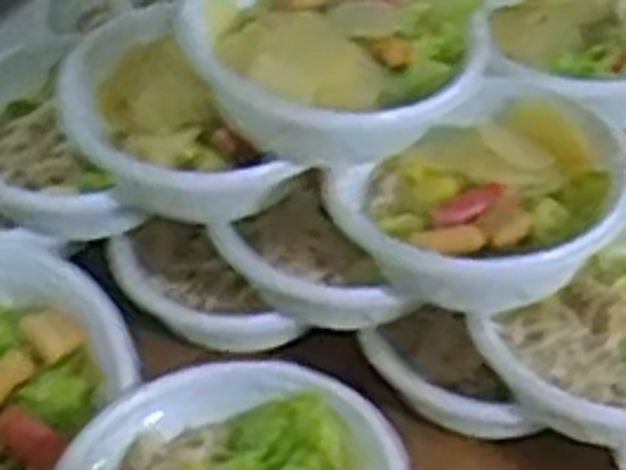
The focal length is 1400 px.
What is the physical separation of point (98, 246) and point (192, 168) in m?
0.131

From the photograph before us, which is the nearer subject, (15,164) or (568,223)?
(568,223)

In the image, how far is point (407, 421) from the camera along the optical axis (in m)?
0.900

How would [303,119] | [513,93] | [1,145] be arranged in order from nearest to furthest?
[303,119], [513,93], [1,145]

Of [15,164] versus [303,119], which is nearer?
[303,119]

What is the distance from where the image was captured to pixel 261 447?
72.2cm

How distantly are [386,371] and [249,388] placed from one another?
153mm

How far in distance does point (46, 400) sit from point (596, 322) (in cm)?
31.4

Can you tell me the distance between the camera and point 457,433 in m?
0.882

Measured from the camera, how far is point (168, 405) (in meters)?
0.730

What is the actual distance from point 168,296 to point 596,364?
0.278 metres

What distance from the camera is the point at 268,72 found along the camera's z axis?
744 millimetres

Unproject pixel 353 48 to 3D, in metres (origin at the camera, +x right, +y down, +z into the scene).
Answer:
(0.022, -0.105, 0.782)

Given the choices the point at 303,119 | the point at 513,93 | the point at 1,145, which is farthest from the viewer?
the point at 1,145

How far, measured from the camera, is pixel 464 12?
2.625 feet

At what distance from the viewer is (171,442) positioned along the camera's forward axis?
0.724m

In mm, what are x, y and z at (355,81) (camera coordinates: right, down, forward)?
(23, -85, 772)

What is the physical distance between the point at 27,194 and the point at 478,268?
29.0 centimetres

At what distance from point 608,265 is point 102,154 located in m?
0.308

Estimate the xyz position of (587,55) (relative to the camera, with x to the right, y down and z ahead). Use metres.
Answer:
(0.166, -0.109, 0.849)

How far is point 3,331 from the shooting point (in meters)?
0.757

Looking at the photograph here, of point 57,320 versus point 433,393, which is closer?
point 57,320

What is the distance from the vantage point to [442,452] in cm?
89.0
